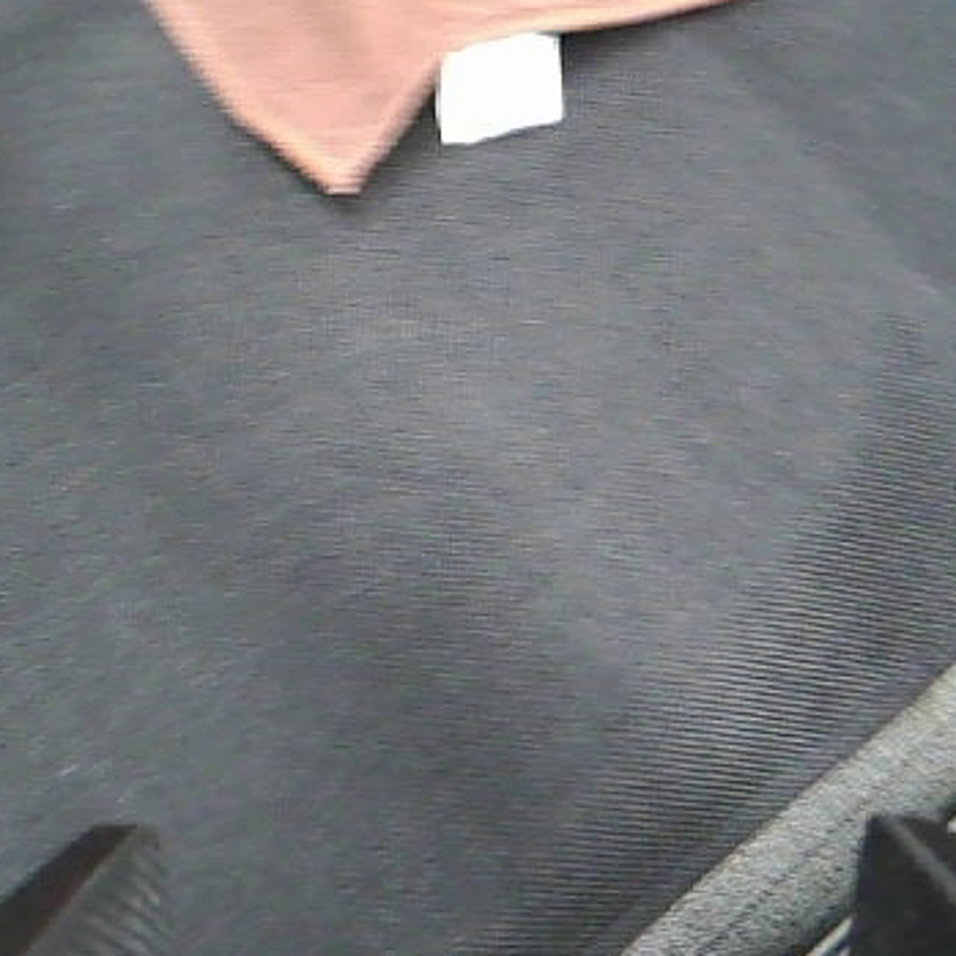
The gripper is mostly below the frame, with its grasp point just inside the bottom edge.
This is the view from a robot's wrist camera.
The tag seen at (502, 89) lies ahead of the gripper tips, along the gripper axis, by 288 millimeters.
